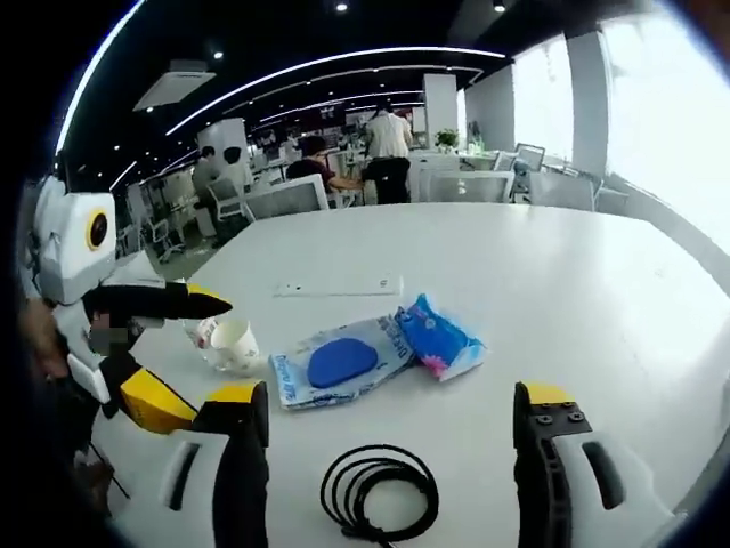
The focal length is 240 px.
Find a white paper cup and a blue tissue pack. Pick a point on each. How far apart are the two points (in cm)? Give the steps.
White paper cup: pixel (232, 339), depth ≈ 33.2 cm
Blue tissue pack: pixel (445, 348), depth ≈ 32.3 cm
Difference in the image plane ≈ 33.5 cm
Depth difference = 33.2 − 32.3 = 0.9 cm
Straight-line distance = √(difference in the image plane² + depth difference²) = √(33.5² + 0.9²) = 33.5 cm
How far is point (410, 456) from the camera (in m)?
0.24
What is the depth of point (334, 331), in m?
0.41
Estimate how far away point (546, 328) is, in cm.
37.7
